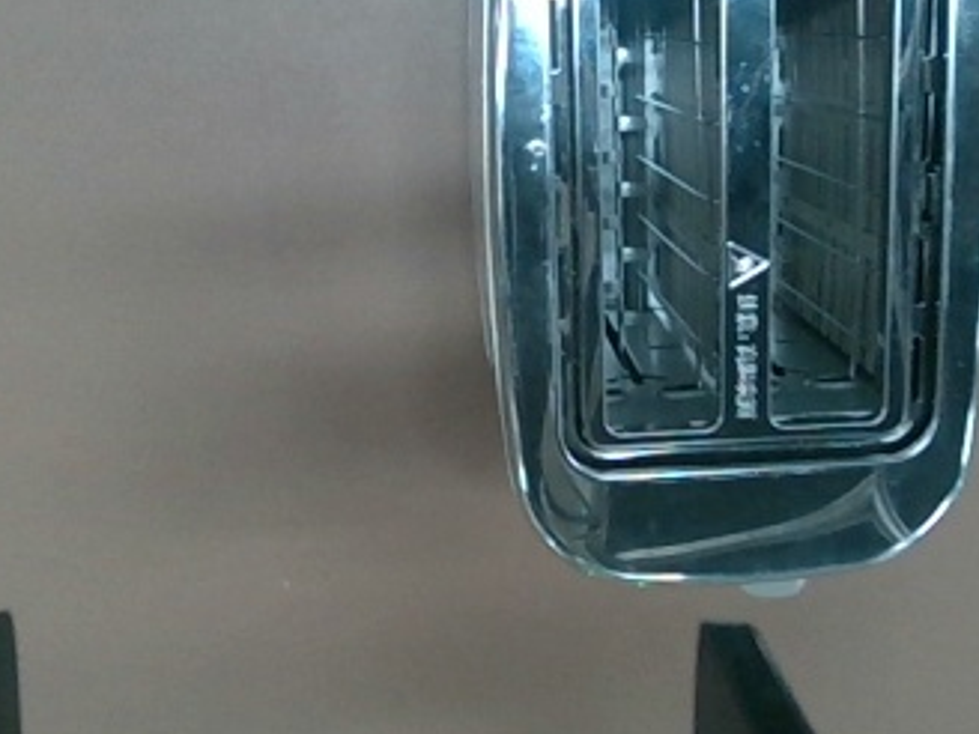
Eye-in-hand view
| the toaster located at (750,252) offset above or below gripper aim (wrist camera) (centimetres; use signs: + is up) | 3.0 |
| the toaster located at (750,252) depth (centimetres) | 35.6 |
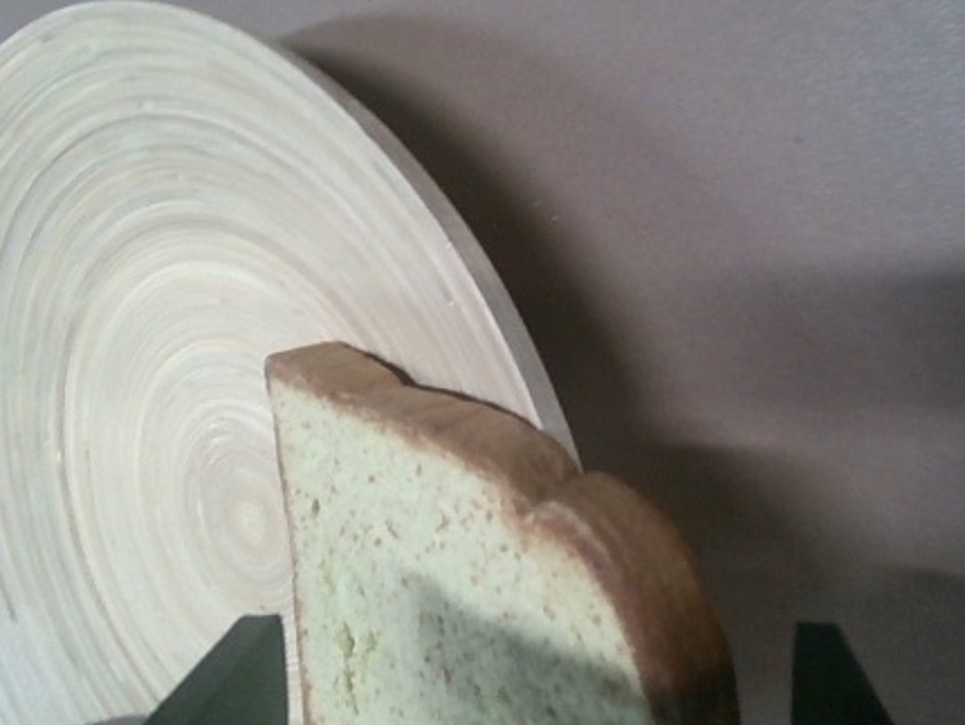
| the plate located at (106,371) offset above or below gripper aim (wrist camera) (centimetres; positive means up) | 2.9 |
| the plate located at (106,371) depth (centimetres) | 29.8 |
